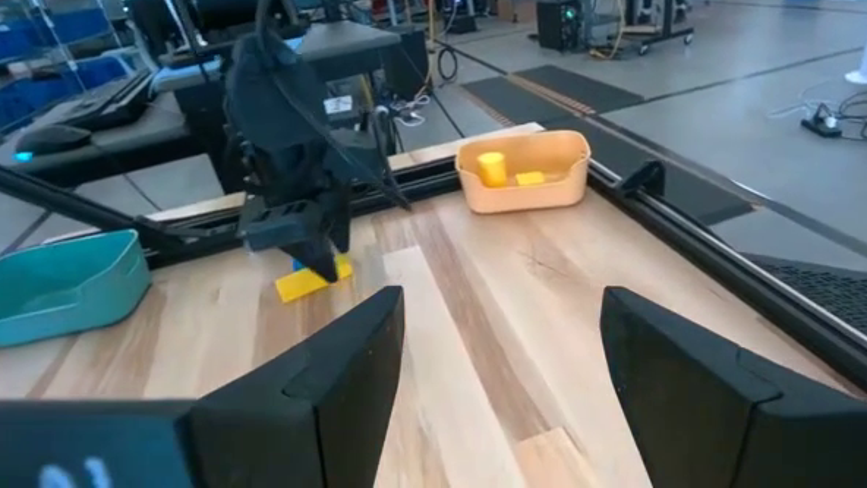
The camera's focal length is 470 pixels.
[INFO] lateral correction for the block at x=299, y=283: left
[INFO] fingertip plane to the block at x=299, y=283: 13 in
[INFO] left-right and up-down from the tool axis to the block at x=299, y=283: left by 7 in / down by 6 in
